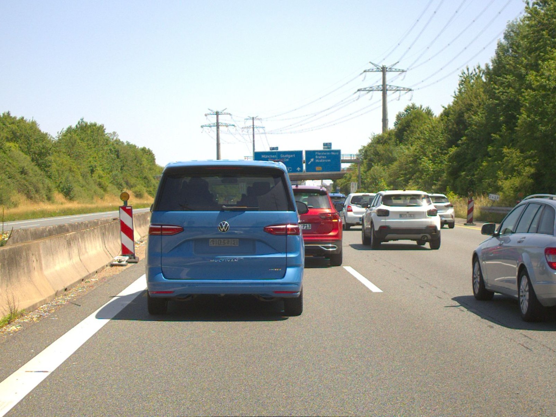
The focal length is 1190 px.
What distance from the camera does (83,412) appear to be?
814cm

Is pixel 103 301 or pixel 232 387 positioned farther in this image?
pixel 103 301

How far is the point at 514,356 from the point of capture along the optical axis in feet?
35.9

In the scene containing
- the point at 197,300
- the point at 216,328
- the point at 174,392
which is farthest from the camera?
the point at 197,300

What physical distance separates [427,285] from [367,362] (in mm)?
8650

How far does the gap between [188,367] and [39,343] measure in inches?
81.3

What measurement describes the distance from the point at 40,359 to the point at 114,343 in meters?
1.18

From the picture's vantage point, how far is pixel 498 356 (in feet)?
35.9

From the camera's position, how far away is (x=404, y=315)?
1446 cm

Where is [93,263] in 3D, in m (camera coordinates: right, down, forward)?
(-3.20, 0.95, 20.66)

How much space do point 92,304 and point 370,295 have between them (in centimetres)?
402

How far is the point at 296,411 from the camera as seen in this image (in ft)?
27.2

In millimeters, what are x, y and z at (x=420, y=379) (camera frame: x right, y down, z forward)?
(1164, 1385, 9715)

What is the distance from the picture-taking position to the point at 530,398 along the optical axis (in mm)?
8744

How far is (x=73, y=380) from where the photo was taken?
9.43 meters

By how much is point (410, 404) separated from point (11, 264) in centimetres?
691

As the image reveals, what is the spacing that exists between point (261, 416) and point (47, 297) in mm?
7832

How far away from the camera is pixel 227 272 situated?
1361cm

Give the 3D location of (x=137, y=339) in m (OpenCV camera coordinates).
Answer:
(-1.42, 1.32, 12.08)

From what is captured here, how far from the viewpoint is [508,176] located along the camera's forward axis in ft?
249

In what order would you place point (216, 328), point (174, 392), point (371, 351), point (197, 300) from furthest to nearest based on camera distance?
point (197, 300) → point (216, 328) → point (371, 351) → point (174, 392)

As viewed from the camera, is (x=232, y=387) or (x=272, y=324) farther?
(x=272, y=324)

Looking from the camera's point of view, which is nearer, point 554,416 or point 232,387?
point 554,416
